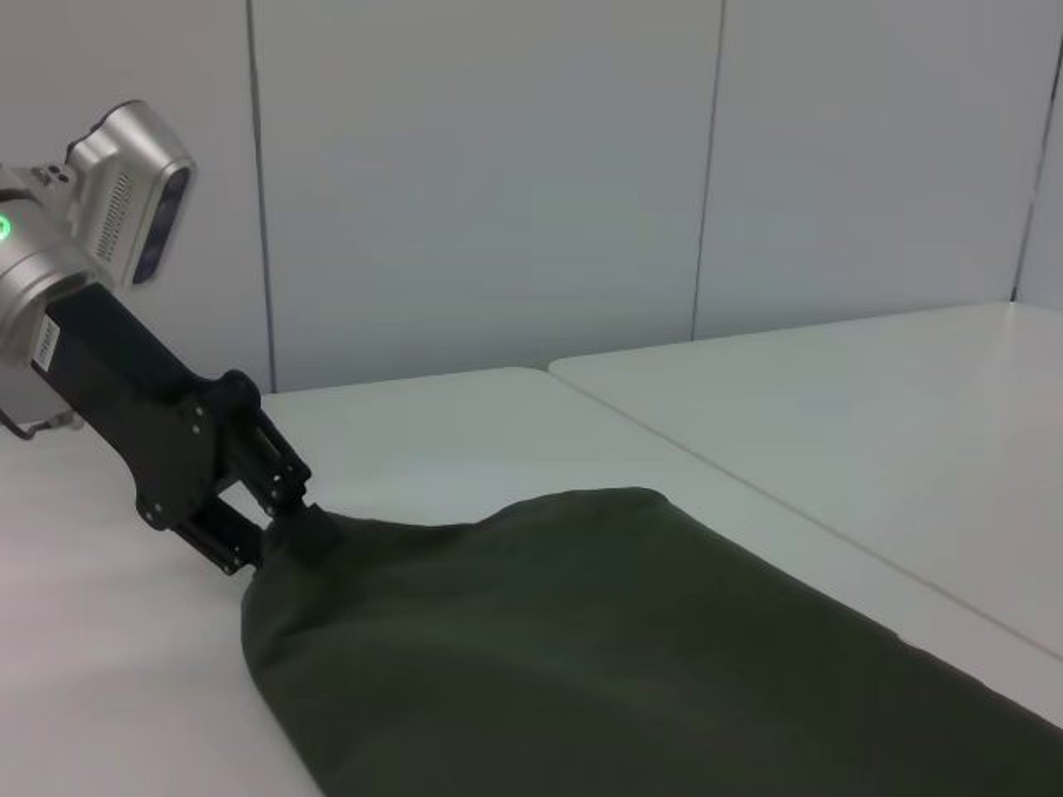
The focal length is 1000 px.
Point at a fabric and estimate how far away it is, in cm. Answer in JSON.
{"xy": [577, 643], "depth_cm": 43.9}
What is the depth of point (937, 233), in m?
1.029
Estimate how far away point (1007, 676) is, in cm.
43.1
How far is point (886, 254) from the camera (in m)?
1.012
